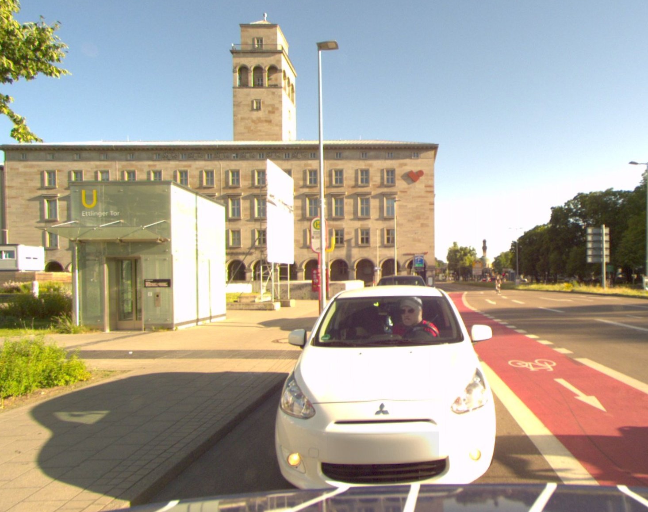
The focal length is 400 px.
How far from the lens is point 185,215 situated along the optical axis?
13.5 m

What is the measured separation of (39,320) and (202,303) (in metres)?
6.13

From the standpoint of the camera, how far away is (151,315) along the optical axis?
1269 cm

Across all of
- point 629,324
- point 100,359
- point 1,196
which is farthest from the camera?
point 1,196

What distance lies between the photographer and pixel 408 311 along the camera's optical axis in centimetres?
395

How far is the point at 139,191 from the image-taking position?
12.9 metres

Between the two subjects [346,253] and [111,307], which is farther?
[346,253]

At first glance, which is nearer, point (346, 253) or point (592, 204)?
point (346, 253)

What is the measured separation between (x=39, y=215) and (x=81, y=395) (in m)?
68.8

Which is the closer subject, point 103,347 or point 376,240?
point 103,347

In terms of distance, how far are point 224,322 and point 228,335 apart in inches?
134

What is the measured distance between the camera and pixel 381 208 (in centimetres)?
5608

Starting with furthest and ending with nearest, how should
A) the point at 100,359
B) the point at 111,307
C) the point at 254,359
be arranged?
1. the point at 111,307
2. the point at 100,359
3. the point at 254,359

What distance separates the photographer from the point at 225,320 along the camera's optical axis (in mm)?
15882

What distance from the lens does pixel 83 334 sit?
42.4 feet

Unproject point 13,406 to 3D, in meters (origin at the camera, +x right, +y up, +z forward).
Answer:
(-3.65, -1.88, 5.84)

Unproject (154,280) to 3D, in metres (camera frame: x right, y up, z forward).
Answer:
(-4.51, -0.73, 12.72)

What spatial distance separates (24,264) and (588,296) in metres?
57.9

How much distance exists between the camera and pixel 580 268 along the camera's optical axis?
6435cm

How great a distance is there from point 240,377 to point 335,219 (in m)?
50.9

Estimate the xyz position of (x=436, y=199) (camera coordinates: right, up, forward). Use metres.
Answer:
(16.03, 7.97, 54.58)

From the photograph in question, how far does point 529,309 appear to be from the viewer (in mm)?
17158

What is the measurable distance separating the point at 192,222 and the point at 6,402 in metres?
8.49
